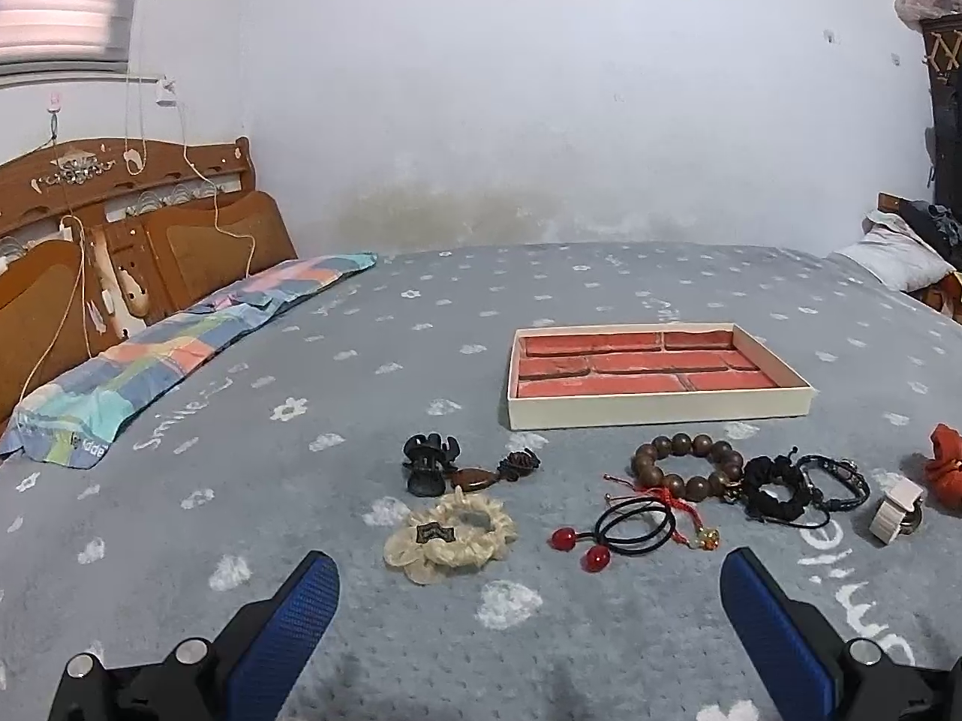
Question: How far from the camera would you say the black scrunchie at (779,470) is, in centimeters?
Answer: About 33.4 centimeters

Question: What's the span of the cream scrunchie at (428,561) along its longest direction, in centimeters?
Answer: About 8.8 centimeters

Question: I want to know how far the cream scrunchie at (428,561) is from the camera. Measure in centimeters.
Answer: About 28.2 centimeters

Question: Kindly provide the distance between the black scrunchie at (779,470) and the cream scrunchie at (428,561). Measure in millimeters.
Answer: About 275 millimeters

